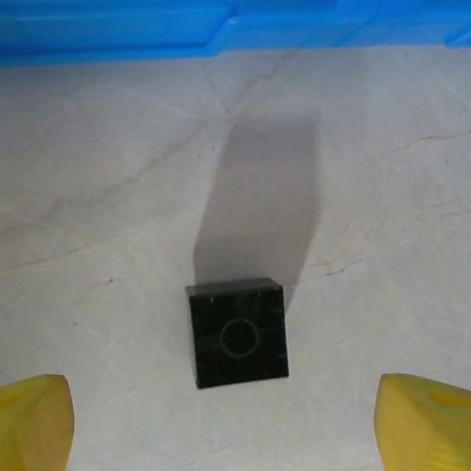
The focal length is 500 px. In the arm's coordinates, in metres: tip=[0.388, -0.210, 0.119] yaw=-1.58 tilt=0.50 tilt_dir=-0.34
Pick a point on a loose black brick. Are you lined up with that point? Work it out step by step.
Loose black brick: pixel (237, 350)
Spot straight below the gripper: (176, 311)
Gap right in the picture ≈ 0.018 m
Gap up in the picture ≈ -0.010 m
Picture right, in the arm's axes = (cos(yaw), sin(yaw)) = (cos(-1.58), sin(-1.58)) = (-0.009, -1.000)
Picture up, in the arm's axes = (-sin(yaw), cos(yaw)) = (1.000, -0.009)
Move = gap right × picture right + gap up × picture up = 0.018 × (-0.009, -1.000) + (-0.010) × (1.000, -0.009) = (-0.010, -0.018) m
Target = tip + move = (0.388, -0.210) + (-0.010, -0.018) = (0.378, -0.228) m
Distance to move = √((-0.010)² + (-0.018)²) = 0.021 m
Lined up (within 0.02 m)? 0.021 ≥ 0.02, so no
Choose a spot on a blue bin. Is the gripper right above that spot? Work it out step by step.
Blue bin: pixel (137, 14)
Spot straight below the gripper: (176, 311)
Gap right in the picture ≈ -0.015 m
Gap up in the picture ≈ 0.089 m
Picture right, in the arm's axes = (cos(yaw), sin(yaw)) = (cos(-1.58), sin(-1.58)) = (-0.009, -1.000)
Picture up, in the arm's axes = (-sin(yaw), cos(yaw)) = (1.000, -0.009)
Move = gap right × picture right + gap up × picture up = -0.015 × (-0.009, -1.000) + 0.089 × (1.000, -0.009) = (0.089, 0.014) m
Target = tip + move = (0.388, -0.210) + (0.089, 0.014) = (0.477, -0.196) m
Distance to move = √(0.089² + 0.014²) = 0.090 m
Lined up (within 0.02 m)? 0.090 ≥ 0.02, so no
